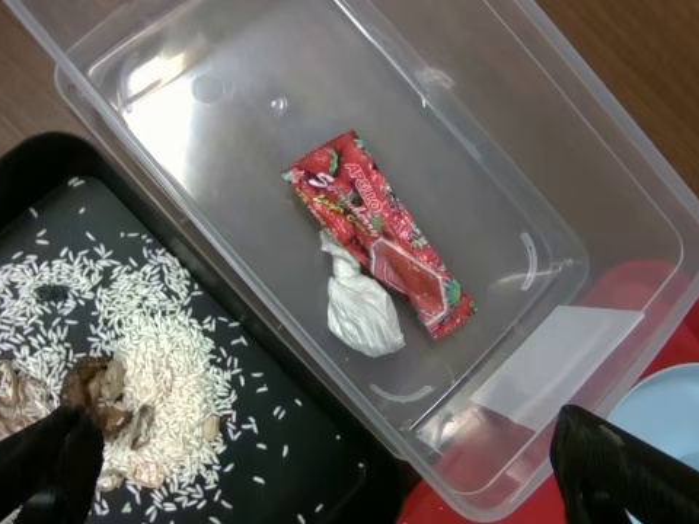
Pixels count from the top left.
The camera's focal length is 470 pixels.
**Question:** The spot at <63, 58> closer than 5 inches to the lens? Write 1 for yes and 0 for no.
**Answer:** 0

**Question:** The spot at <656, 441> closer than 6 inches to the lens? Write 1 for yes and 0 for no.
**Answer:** 0

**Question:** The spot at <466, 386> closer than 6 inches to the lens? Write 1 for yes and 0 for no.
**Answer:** 0

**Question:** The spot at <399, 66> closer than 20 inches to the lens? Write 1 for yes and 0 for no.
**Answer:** 1

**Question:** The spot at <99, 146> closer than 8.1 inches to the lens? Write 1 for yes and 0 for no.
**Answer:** 0

